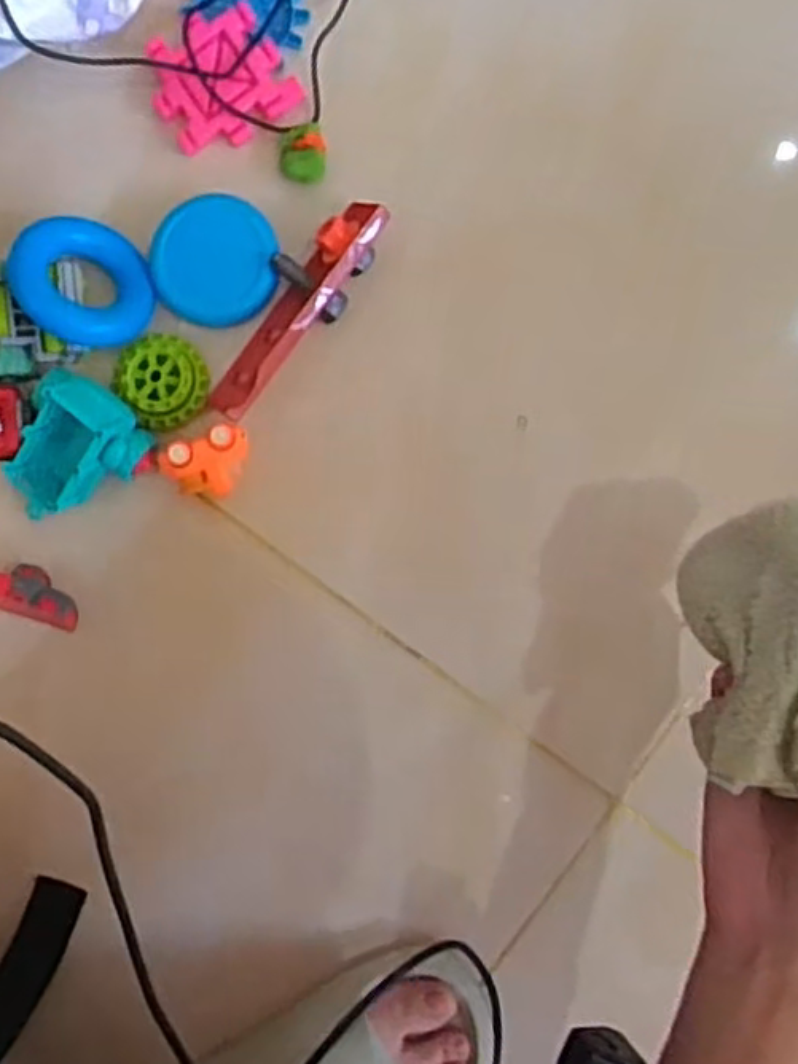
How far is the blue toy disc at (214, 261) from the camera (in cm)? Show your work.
Endpoints: (214, 193), (214, 329)
Physical size ≈ 8.2 cm
Size in the image = 329 − 193 = 136 px
Focal length ≈ 970 px
Distance = focal length × physical size ÷ size in the image = 970 × 8.2 ÷ 136 = 58.5 cm
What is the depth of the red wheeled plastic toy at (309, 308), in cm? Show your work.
Endpoints: (373, 202), (230, 419)
Physical size ≈ 15.5 cm
Size in the image = √((373 − 230)² + (419 − 202)²) = 260 px
Distance = focal length × physical size ÷ size in the image = 970 × 15.5 ÷ 260 = 57.8 cm
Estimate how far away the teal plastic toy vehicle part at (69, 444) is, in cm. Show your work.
Endpoints: (110, 390), (29, 517)
Physical size ≈ 8.9 cm
Size in the image = √((110 − 29)² + (517 − 390)²) = 151 px
Distance = focal length × physical size ÷ size in the image = 970 × 8.9 ÷ 151 = 57.2 cm
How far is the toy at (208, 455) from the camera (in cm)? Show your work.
Endpoints: (155, 459), (247, 459)
Physical size ≈ 5.4 cm
Size in the image = 247 − 155 = 92 px
Distance = focal length × physical size ÷ size in the image = 970 × 5.4 ÷ 92 = 56.9 cm
